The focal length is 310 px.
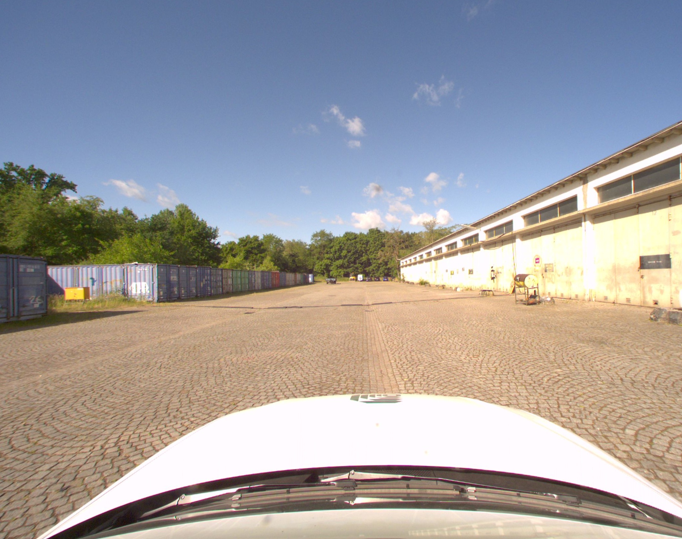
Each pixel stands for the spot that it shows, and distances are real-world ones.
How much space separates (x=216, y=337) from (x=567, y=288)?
15374 millimetres

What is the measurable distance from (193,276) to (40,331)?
15.3 meters

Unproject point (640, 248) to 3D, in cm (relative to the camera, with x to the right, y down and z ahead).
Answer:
(1071, -72, 1007)

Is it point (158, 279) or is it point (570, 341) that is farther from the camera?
point (158, 279)

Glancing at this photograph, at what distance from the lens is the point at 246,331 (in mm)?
9677

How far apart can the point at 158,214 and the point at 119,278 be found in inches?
1509

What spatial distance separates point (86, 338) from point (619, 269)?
18.1 m

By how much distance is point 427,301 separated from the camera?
54.8 feet

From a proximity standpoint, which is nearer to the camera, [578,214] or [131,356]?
[131,356]

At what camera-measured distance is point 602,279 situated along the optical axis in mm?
11881

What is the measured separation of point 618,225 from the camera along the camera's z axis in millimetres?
11000

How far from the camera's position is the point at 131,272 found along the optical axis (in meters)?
21.7

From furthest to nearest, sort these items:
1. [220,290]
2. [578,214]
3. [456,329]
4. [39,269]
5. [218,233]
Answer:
[218,233], [220,290], [39,269], [578,214], [456,329]

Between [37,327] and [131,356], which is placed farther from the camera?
[37,327]

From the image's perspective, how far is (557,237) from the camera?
48.6 ft

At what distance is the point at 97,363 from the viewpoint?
21.8ft

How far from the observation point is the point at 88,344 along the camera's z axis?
8.67 meters

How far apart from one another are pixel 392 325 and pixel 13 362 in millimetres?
8726

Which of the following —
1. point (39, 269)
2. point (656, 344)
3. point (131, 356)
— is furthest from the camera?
point (39, 269)

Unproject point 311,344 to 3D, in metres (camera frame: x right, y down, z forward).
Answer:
(-0.64, 1.71, 7.23)

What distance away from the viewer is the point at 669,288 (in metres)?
9.06

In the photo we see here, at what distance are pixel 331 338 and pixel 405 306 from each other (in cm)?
831

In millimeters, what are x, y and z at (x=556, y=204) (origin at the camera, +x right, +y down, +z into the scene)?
(11103, -3297, 14957)
